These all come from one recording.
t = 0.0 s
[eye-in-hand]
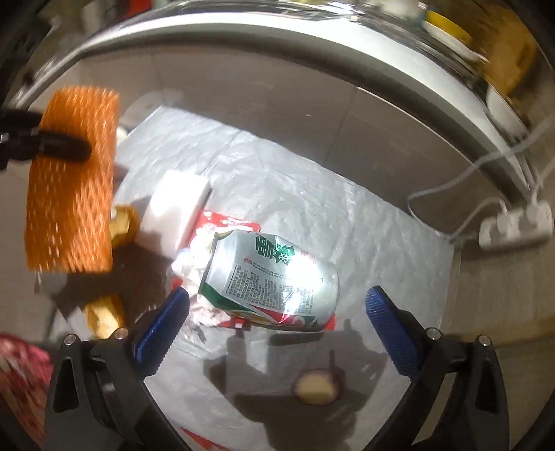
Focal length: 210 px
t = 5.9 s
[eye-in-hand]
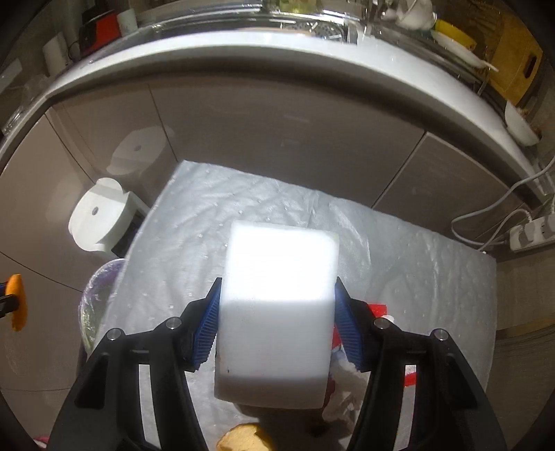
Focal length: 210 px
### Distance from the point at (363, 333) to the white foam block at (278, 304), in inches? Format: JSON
{"answer_in": 1.7}

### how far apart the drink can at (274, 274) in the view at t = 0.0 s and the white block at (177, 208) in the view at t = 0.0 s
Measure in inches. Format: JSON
{"answer_in": 5.7}

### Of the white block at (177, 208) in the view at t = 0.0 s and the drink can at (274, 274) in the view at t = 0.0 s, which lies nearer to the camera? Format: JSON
{"answer": "drink can"}

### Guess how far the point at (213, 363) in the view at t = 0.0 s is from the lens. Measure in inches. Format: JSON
{"answer_in": 7.2}

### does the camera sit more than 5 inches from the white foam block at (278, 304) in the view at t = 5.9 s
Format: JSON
{"answer": false}

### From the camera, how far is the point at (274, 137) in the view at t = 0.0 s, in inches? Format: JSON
{"answer_in": 15.9}

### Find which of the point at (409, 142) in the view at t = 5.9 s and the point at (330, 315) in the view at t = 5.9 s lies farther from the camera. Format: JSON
{"answer": "point at (409, 142) in the view at t = 5.9 s"}

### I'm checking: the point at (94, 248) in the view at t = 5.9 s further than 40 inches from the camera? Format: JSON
{"answer": false}

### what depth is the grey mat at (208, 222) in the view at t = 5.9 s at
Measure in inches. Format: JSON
{"answer_in": 9.8}

